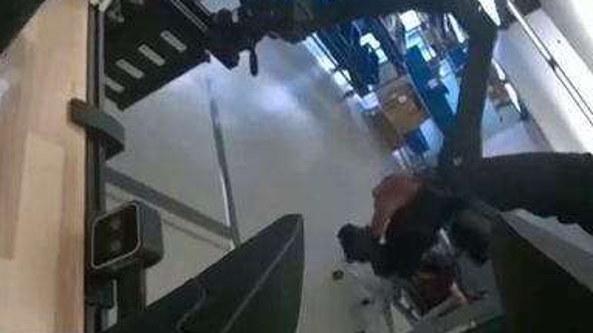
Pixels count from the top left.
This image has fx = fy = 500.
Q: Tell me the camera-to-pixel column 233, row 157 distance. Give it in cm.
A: 271 cm.
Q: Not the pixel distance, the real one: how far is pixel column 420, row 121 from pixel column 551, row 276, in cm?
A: 500 cm.
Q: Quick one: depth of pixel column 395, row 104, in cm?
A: 491 cm.
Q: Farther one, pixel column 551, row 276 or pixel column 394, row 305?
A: Pixel column 394, row 305.
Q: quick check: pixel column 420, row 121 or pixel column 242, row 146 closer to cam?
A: Pixel column 242, row 146.
